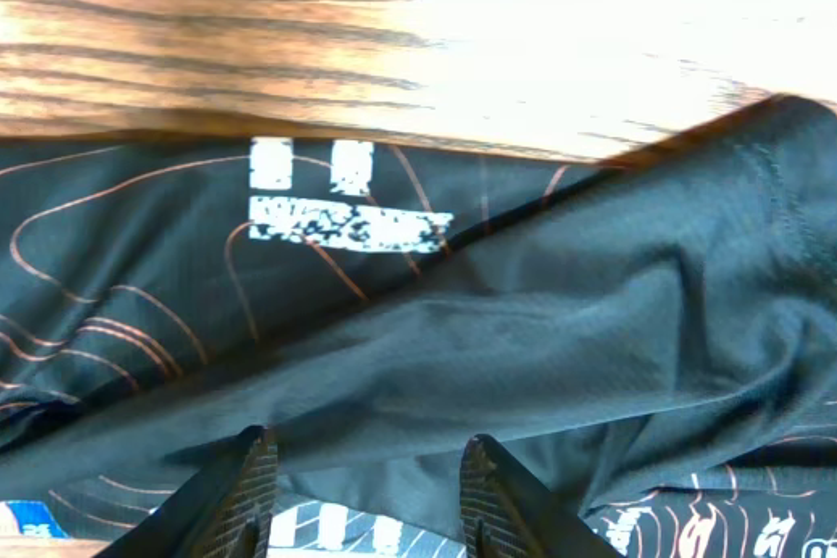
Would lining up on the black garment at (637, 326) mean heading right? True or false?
True.

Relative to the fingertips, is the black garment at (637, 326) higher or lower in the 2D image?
Higher.

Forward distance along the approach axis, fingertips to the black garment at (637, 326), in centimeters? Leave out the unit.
4.8

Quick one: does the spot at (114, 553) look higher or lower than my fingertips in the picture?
Lower.

